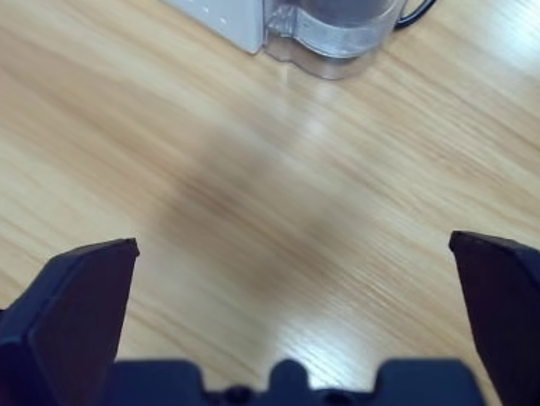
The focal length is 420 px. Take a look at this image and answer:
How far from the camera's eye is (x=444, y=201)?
0.269 m

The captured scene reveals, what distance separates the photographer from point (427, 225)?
0.266 m

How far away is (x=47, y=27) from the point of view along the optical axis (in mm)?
289

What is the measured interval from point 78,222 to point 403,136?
212 millimetres

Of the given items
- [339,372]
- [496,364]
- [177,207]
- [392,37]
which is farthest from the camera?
[392,37]

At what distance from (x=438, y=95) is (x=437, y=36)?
1.62 inches

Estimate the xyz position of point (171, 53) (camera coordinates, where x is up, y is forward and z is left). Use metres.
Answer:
(0.094, 0.287, 0.062)

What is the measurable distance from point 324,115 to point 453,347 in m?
0.169

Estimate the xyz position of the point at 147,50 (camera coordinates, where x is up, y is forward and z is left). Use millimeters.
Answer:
(96, 287, 78)

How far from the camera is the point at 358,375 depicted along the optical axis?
24.5 centimetres

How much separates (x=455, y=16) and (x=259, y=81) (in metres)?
0.141

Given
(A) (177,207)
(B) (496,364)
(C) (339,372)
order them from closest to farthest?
(B) (496,364)
(C) (339,372)
(A) (177,207)

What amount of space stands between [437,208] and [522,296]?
0.192 meters

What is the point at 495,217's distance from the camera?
10.53 inches

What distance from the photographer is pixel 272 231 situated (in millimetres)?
263

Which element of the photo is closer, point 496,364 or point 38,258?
point 496,364

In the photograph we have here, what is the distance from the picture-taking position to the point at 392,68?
0.288 metres

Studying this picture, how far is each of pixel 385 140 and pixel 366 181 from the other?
0.030 m

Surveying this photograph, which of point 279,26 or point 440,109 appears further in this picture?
point 440,109

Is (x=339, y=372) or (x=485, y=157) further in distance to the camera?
(x=485, y=157)

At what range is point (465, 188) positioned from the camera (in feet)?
0.890

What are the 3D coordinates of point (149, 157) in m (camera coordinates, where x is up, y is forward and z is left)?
(0.027, 0.272, 0.075)

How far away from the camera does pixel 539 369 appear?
76 millimetres
